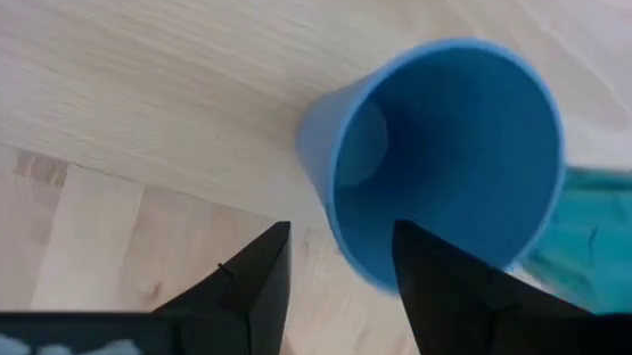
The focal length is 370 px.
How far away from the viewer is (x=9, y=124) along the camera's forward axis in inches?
6.75

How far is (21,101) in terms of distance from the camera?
171mm

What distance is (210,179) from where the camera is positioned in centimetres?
20.1

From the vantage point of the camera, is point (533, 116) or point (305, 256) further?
point (305, 256)

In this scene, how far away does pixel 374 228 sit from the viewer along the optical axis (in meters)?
0.162

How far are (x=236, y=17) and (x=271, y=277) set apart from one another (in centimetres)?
15.6

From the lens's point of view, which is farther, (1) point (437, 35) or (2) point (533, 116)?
(1) point (437, 35)

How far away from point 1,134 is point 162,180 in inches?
3.01

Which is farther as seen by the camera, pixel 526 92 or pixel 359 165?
pixel 359 165

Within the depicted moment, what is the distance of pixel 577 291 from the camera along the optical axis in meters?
0.173

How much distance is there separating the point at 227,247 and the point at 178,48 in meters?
0.135

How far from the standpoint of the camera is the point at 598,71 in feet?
0.817

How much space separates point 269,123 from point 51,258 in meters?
0.165

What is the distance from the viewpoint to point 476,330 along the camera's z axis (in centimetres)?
6.4

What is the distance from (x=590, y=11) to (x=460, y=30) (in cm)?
9.5

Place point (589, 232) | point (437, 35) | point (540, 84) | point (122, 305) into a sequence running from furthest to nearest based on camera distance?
point (122, 305) → point (437, 35) → point (589, 232) → point (540, 84)

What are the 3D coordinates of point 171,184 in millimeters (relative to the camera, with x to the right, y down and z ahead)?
(-78, 4, 196)

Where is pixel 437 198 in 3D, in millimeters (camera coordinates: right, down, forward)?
(54, 9, 166)

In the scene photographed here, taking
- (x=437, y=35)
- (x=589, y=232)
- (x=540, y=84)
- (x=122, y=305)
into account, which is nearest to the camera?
(x=540, y=84)

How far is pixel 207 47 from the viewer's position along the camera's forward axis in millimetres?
186

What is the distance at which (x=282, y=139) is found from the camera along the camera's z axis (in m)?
0.206

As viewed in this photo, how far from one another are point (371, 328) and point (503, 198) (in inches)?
7.84

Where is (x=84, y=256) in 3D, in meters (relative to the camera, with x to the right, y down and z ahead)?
(-0.149, 0.051, 0.232)
